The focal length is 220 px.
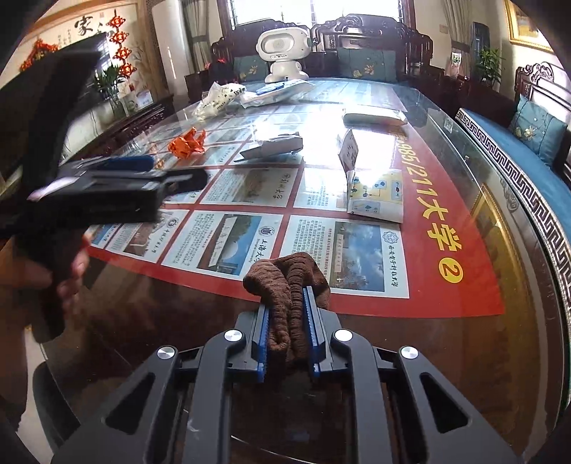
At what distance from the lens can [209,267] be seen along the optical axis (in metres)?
0.167

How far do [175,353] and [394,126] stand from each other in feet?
1.487

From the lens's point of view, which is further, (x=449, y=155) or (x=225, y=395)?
(x=449, y=155)

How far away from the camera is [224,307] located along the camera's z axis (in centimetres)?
14.2

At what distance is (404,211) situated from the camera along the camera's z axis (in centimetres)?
18.5

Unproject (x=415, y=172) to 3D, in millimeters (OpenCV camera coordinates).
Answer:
(162, -83, 228)

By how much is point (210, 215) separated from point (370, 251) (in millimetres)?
153

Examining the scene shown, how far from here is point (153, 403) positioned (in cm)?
3.9

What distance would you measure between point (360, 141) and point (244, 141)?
187 millimetres

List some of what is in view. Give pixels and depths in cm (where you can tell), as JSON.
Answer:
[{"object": "crumpled orange paper", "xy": [187, 142], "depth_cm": 29.7}, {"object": "folded printed leaflet", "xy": [371, 192], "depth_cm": 19.4}, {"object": "glass table", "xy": [464, 321]}, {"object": "folded grey-white paper", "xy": [275, 144], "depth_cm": 23.9}, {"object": "brown knitted cloth", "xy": [285, 282], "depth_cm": 11.5}]

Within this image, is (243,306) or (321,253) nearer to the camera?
(243,306)

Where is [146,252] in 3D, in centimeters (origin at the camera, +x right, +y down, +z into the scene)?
(-13.7, 1.2, 18.7)

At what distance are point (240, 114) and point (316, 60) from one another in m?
1.253

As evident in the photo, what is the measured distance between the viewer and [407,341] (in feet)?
0.358

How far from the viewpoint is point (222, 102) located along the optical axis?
18.17 inches

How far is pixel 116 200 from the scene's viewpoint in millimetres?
86

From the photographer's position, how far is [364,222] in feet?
0.592

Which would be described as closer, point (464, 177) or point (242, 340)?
point (242, 340)
